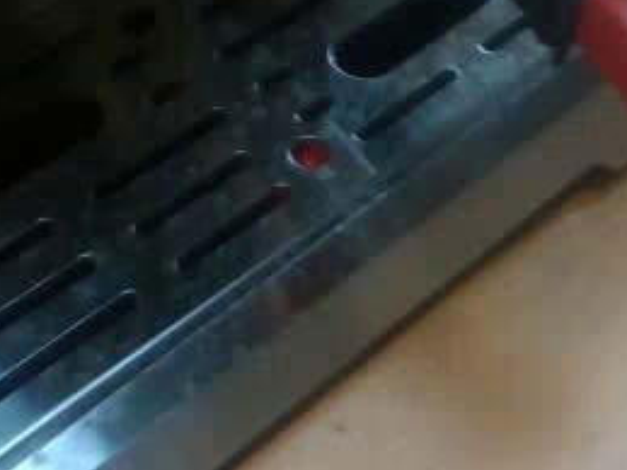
Range to the spot at pixel (x=206, y=386)?
[1] 0.348 m [2] 0.232 m
[1] 0.348 m
Where along the depth axis is the spot at pixel (x=383, y=316), counting from the camera?
[1] 0.089 m [2] 0.186 m [3] 0.385 m [4] 0.801 m
[3] 0.385 m
Quick check: how far is the spot at pixel (x=257, y=345) from the spot at pixel (x=37, y=107)?
[1] 0.136 m [2] 0.091 m
[2] 0.091 m
Camera-to-spot at pixel (x=490, y=364) range?
[1] 0.408 m [2] 0.188 m
[1] 0.408 m
how far the spot at pixel (x=601, y=289) from the spot at pixel (x=386, y=226)
[1] 0.043 m [2] 0.084 m
[2] 0.084 m
How far are the spot at pixel (x=383, y=316) and the spot at pixel (x=490, y=364) from each other?
[1] 0.119 m [2] 0.201 m [3] 0.070 m [4] 0.041 m
[4] 0.041 m
how about the spot at pixel (x=386, y=226), is it farther than 0.2 m from the camera
[1] Yes [2] No
[1] Yes
Depth to the spot at pixel (x=37, y=107), please.
[1] 0.643 m [2] 0.396 m
[2] 0.396 m
